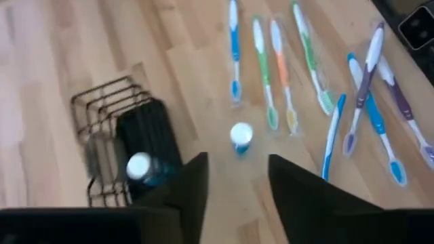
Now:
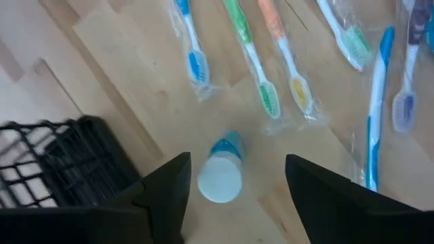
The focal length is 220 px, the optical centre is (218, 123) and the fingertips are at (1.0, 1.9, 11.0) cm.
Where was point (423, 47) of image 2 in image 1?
[363, 110]
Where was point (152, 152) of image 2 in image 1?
[191, 136]
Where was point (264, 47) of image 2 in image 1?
[276, 89]
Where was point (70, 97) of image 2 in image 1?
[150, 89]
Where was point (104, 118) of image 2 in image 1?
[167, 107]
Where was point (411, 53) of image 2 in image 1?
[357, 112]
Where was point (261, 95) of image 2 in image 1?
[268, 115]
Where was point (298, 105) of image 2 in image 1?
[288, 125]
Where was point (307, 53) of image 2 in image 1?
[300, 98]
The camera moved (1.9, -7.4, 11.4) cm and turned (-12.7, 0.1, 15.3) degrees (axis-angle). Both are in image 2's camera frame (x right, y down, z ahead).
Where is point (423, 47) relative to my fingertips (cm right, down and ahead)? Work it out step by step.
Match in image 1: (363, 110)
Lens distortion: small
Without the rotation = (363, 110) rotated by (12.7, -0.1, -15.3) degrees = (355, 19)
Disparity in x = 355 - 423 = -68 px
Pixels from centre = 355 - 218 = 137 px
Depth = (focal length × move right - pixels from centre × move ahead) / disparity = (220 × 1.9 - 137 × 11.4) / (-68) = (418 - 1561.8) / (-68) = -1143.8 / (-68) = 16.8 cm
Right of the camera ≈ 15.8 cm
Down from the camera ≈ -5.9 cm
Offset = (right, down, depth) - fingertips = (15.8, -5.9, 16.8) - (1.0, 1.9, 11.0) = (14.8, -7.8, 5.8) cm
Is that point where the fingertips would close? no
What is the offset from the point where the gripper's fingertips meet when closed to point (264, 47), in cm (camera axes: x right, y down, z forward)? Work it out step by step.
Match in image 1: (276, 89)
Lens distortion: small
Without the rotation = (276, 89) rotated by (12.7, -0.1, -15.3) degrees = (261, 21)
Disparity in y = 21 - 47 = -26 px
Pixels from centre = 21 - 123 = -102 px
Depth = (focal length × move down - pixels from centre × move ahead) / disparity = (220 × (-7.4) - (-102) × 11.4) / (-26) = (-1628 - (-1162.8)) / (-26) = -465.2 / (-26) = 17.9 cm
Right of the camera = (x - centre x) × depth / focal length = (264 - 218) × 17.9 / 220 = 3.7 cm
Down from the camera = (y - centre y) × depth / focal length = (47 - 123) × 17.9 / 220 = -6.2 cm
Offset = (right, down, depth) - fingertips = (3.7, -6.2, 17.9) - (1.0, 1.9, 11.0) = (2.7, -8.1, 6.9) cm
Is that point where the fingertips would close? no
